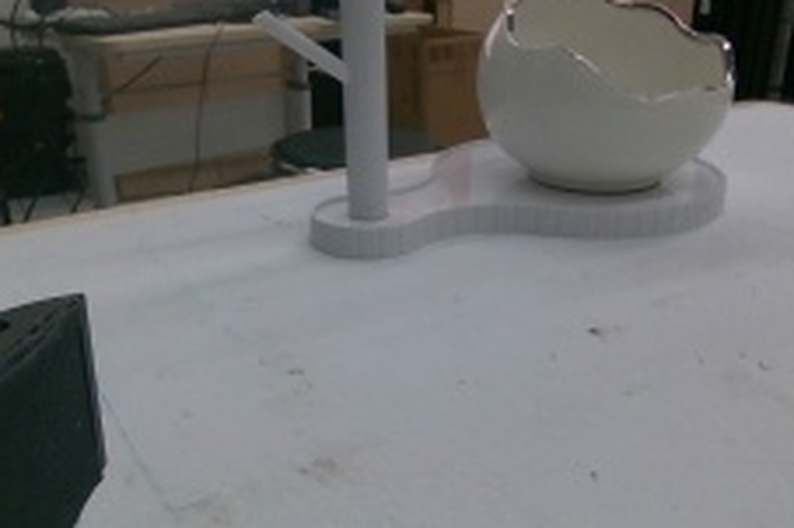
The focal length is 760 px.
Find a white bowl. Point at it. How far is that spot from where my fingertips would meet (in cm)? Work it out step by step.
Where the fingertips would meet: pixel (449, 337), depth: about 11.4 cm
White bowl: pixel (603, 82), depth: about 36.0 cm
Forward = object depth - fingertip depth = 36.0 - 11.4 = 24.6 cm
Right of the fingertips: about 9.4 cm
Down from the fingertips: about -10.5 cm
Total distance = sqrt(forward^2 + right^2 + down^2) = sqrt(24.6^2 + 9.4^2 + (-10.5)^2) = 28.4 cm
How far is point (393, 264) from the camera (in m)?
0.355
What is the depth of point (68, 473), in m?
0.084
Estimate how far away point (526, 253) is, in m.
0.366
